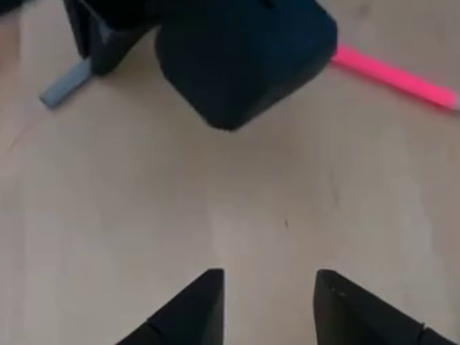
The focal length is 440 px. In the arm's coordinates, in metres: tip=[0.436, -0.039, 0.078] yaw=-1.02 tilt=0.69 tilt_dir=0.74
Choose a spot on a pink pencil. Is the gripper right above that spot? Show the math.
Pink pencil: pixel (399, 81)
Going straight down, the gripper lands at: (287, 321)
Error right in the picture ≈ 0.057 m
Error up in the picture ≈ 0.108 m
Picture right, in the arm's axes = (cos(yaw), sin(yaw)) = (cos(-1.02), sin(-1.02)) = (0.523, -0.852)
Picture up, in the arm's axes = (-sin(yaw), cos(yaw)) = (0.852, 0.523)
Move = error right * picture right + error up * picture up = 0.057 * (0.523, -0.852) + 0.108 * (0.852, 0.523) = (0.122, 0.008) m
Target = tip + move = (0.436, -0.039) + (0.122, 0.008) = (0.558, -0.031) m
Length of the move = sqrt(0.122^2 + 0.008^2) = 0.122 m
Lined up (within 0.02 m)? 0.122 >= 0.02, so no
